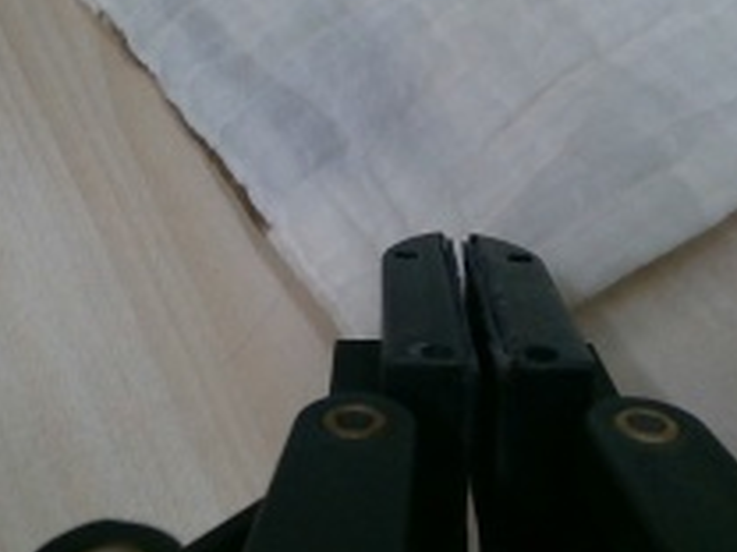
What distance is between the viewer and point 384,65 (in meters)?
0.141

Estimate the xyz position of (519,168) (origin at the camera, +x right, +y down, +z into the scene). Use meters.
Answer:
(0.026, -0.019, 0.131)

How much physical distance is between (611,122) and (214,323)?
0.076 metres

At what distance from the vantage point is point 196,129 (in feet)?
0.465

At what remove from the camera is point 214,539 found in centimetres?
6.5

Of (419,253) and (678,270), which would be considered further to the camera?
(678,270)

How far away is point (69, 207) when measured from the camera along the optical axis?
0.460 ft

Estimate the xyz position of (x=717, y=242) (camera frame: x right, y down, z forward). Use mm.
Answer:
(57, -6, 124)

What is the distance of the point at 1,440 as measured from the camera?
12.8 cm

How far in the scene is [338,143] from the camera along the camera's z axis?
0.137 metres

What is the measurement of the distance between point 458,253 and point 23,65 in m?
0.098

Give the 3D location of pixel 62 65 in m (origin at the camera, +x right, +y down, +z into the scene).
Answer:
(-0.060, -0.042, 0.150)

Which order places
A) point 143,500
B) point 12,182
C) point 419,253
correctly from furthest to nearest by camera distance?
1. point 12,182
2. point 143,500
3. point 419,253

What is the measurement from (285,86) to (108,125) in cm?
3.4

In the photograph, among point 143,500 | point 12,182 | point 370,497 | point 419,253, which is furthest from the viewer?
point 12,182

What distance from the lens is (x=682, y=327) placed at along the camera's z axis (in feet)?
0.395

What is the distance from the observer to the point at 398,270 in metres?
0.093

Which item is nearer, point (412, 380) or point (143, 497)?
point (412, 380)

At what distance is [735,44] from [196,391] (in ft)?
0.364

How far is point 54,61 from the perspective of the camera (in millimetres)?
150

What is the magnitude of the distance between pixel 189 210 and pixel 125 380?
1.23 inches

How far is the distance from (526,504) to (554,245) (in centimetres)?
5.9

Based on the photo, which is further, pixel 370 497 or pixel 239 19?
pixel 239 19
